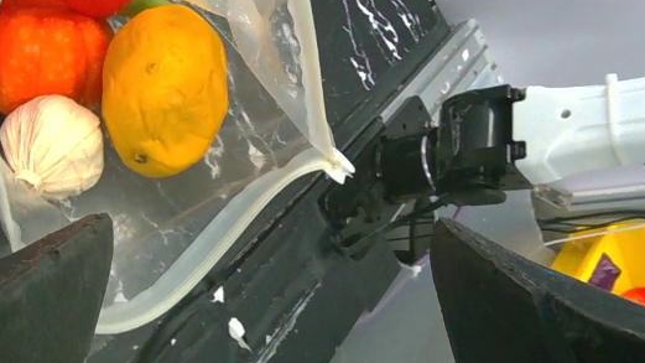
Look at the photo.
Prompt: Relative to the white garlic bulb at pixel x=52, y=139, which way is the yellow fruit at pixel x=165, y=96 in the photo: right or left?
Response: right

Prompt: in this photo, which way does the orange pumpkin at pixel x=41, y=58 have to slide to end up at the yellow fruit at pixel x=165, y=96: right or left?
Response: right

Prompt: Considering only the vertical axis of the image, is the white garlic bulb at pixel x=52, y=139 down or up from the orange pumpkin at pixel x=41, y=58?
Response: down

